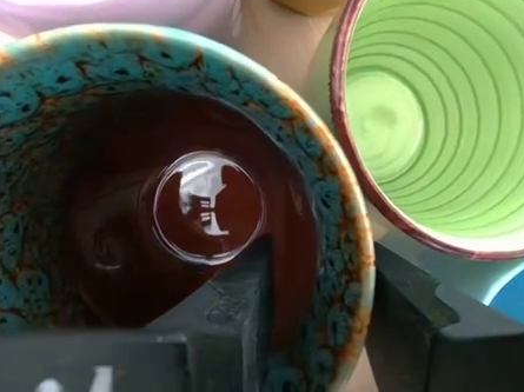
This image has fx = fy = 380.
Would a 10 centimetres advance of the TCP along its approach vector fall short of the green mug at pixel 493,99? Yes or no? no
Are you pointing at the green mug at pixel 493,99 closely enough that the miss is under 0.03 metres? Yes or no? no
